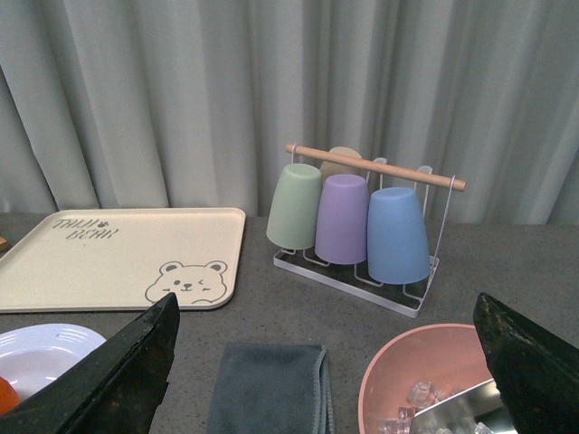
Tell me whether the jaws would still fall short of the pink bowl at (425, 381) once pushed 10 centimeters along their axis.
yes
what's the side-to-side gap from the fingers to the pink bowl at (425, 381)
Answer in centimeters.
right by 12.3
Would the grey cloth at (270, 390) remain out ahead of the end effector after it moves 10 centimeters forward?
yes
how far sideways is the grey cloth at (270, 390) from the tool tip
Answer in centimeters.
left by 2.9
wrist view, fingers at the grey cloth at (270, 390), up or down?
down
